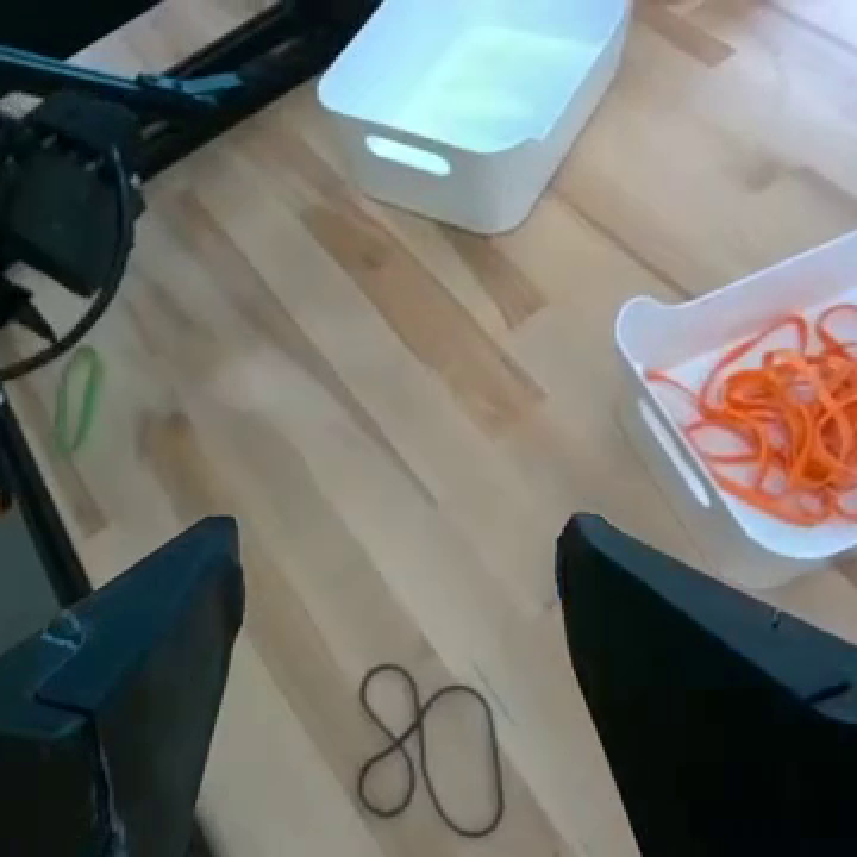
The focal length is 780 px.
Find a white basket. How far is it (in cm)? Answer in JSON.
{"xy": [467, 82], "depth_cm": 55.6}
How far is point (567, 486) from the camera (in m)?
0.41
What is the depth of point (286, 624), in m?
0.41
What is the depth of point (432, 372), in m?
0.46
